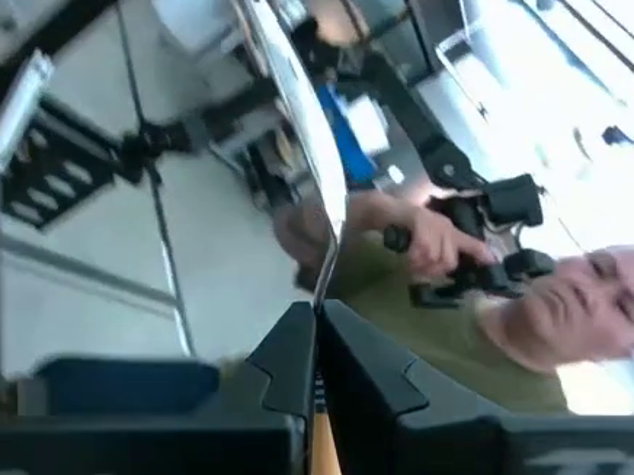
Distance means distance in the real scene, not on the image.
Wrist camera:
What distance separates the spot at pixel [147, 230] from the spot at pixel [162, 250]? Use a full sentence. The segment joining the spot at pixel [147, 230] and the spot at pixel [162, 250] has a length of 0.13 m.
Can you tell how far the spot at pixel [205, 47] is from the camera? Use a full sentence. The distance between the lens and the spot at pixel [205, 47] is 4.39 m.
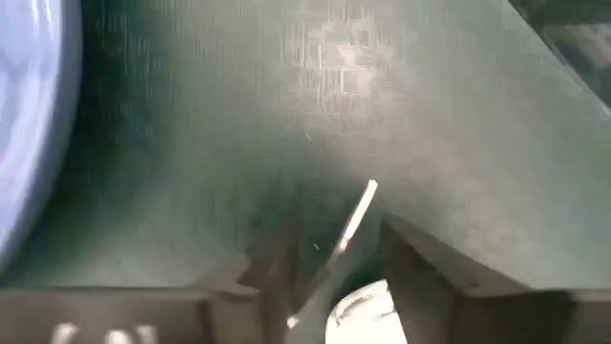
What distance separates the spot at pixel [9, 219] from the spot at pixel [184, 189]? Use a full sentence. The segment joining the spot at pixel [9, 219] and the spot at pixel [184, 189] has a length of 0.05 m.
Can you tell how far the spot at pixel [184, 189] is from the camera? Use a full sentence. The distance between the lens and the spot at pixel [184, 189] is 0.12 m.
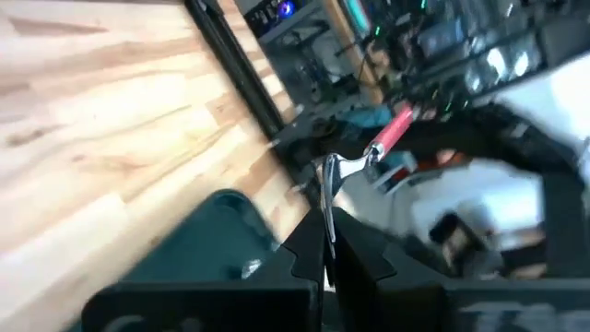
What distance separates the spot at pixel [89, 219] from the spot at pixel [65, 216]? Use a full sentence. The segment joining the spot at pixel [89, 219] and the spot at pixel [65, 216] has a length of 0.02 m.
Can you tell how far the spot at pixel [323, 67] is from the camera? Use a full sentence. The distance between the lens and the spot at pixel [323, 67] is 2.93 m.
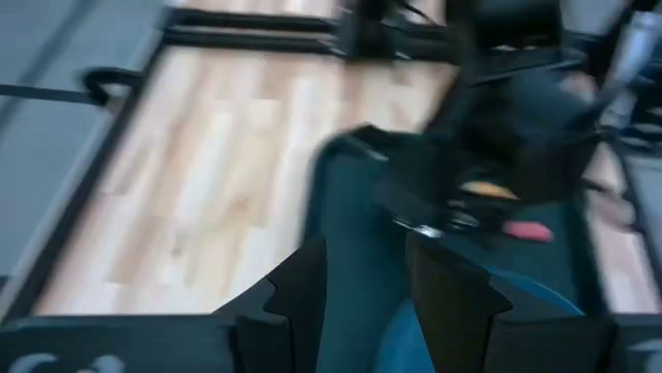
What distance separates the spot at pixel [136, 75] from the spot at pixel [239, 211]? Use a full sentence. The segment joining the spot at pixel [136, 75] and the spot at pixel [239, 211] has a length of 0.30 m.
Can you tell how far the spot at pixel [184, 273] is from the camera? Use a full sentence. The distance between the lens and the spot at pixel [184, 273] is 0.41 m.
